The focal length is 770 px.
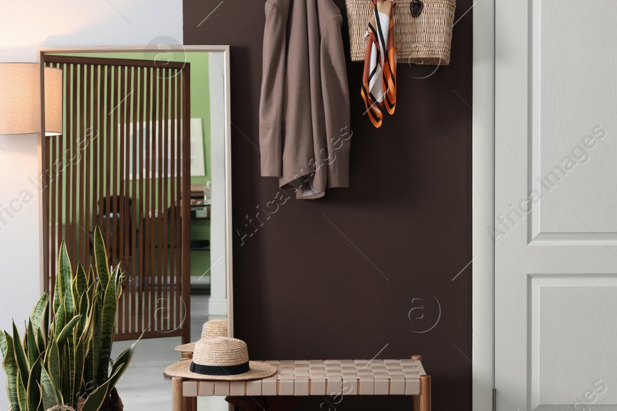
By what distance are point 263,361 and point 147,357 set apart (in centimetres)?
43

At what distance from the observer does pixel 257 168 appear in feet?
9.41

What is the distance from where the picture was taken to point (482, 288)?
2901mm

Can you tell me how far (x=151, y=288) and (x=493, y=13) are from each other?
1.63 metres

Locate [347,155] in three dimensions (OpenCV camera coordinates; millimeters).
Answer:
(138, -179, 2742)

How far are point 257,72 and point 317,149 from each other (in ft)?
1.30

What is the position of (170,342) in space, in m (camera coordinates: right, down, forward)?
(-0.51, 0.51, 2.85)

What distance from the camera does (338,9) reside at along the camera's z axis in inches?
108

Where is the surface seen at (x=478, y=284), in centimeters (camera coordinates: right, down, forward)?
(63, 30, 290)

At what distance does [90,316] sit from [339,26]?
131cm

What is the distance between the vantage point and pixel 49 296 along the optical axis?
2.79m

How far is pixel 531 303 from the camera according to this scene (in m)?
2.92

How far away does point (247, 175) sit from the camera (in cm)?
287

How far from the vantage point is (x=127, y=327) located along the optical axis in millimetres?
2859

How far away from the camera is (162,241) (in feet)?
9.35

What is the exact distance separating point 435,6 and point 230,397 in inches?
61.5

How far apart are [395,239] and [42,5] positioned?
1576mm

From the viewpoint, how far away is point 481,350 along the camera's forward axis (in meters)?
2.92
